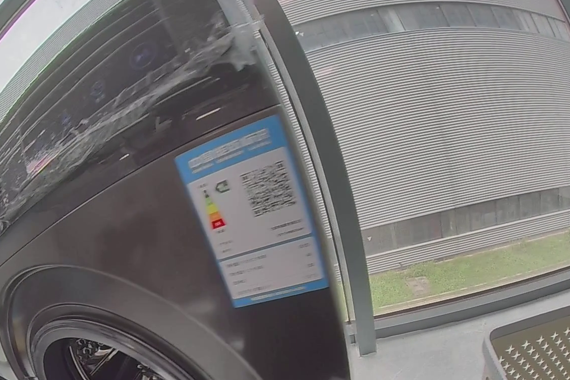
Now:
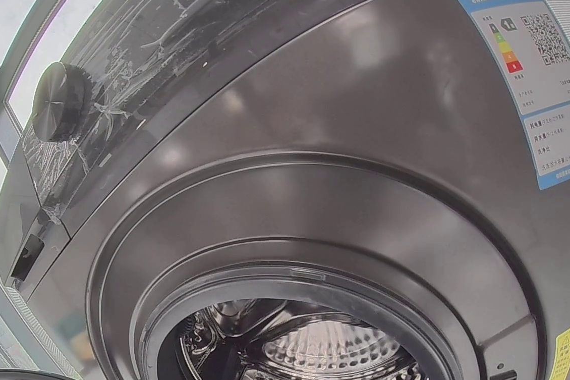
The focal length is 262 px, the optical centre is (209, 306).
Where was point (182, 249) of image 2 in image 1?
[48, 302]
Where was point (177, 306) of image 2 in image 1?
[50, 333]
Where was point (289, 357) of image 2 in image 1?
hidden
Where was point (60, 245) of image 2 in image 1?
out of view
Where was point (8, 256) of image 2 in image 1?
out of view
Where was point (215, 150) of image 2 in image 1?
[55, 257]
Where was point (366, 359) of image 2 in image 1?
hidden
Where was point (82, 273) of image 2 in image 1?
out of view
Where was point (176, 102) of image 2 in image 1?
[34, 225]
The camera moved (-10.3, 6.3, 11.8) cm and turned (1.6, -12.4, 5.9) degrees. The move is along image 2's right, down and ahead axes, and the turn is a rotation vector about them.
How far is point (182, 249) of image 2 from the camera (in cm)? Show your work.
Match in image 1: (48, 302)
Lens distortion: too large to triangulate
Estimated depth ~ 19.4 cm
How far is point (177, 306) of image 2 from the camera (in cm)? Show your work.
Match in image 1: (50, 333)
Lens distortion: too large to triangulate
Estimated depth ~ 21.7 cm
